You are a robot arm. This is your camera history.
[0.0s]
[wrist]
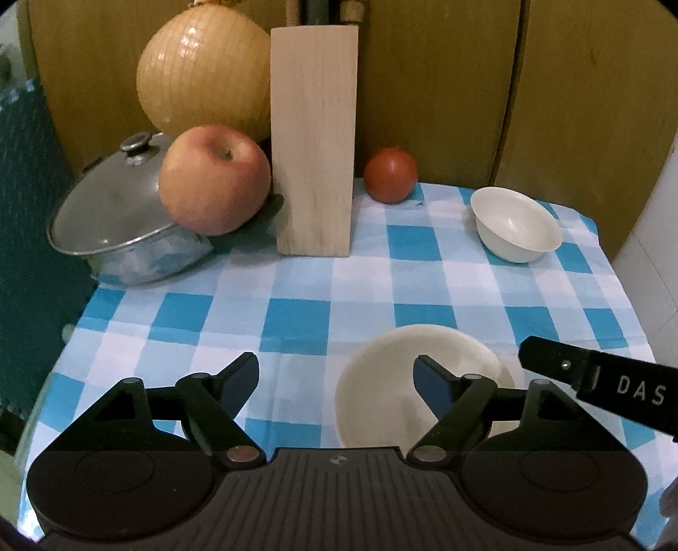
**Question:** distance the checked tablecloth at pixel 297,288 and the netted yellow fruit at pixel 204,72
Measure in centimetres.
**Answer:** About 20.9cm.

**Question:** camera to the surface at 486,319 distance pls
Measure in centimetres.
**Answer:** About 25.0cm.

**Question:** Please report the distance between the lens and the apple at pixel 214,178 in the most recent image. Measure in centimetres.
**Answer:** About 16.9cm.

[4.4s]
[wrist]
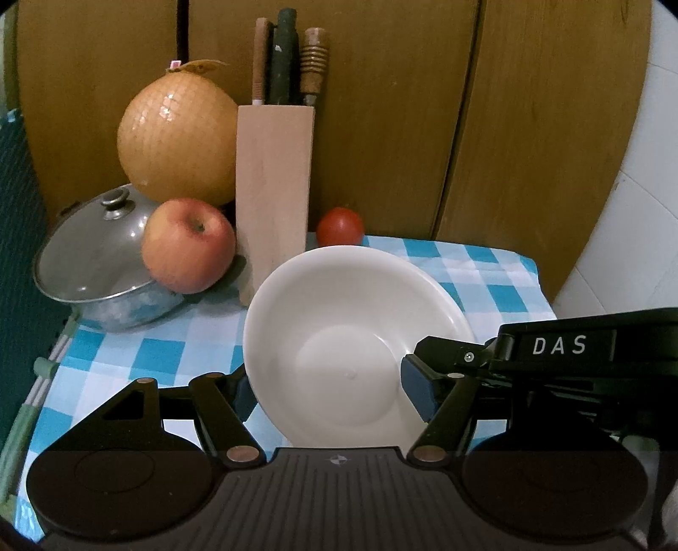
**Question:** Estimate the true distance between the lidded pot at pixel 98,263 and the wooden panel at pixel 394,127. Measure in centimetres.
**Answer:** About 43.2cm.

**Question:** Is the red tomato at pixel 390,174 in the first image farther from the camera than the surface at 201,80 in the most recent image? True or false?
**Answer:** True.

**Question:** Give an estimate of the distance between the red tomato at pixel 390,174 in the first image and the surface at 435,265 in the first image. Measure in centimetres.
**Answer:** About 12.0cm.

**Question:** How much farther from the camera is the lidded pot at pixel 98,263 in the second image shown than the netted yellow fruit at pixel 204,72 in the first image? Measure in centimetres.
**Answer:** 13.5cm.

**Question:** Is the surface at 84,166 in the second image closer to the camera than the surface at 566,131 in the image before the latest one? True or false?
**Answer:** False.

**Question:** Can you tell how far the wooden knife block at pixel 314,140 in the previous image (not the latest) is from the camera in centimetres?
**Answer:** About 24.2cm.

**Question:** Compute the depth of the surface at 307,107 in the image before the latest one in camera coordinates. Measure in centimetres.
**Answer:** About 22.2cm.

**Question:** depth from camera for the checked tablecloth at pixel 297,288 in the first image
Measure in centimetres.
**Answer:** About 27.1cm.

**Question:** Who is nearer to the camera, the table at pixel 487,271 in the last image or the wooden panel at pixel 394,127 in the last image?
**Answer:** The wooden panel.

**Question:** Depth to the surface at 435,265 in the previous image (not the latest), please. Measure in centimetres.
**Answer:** About 29.2cm.

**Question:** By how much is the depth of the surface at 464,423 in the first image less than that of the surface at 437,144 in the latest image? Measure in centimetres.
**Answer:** 30.0cm.

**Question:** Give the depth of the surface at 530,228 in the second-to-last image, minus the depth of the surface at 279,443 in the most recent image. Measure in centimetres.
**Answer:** 11.5cm.

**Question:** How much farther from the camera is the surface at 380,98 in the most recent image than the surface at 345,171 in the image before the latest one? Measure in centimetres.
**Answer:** 7.5cm.

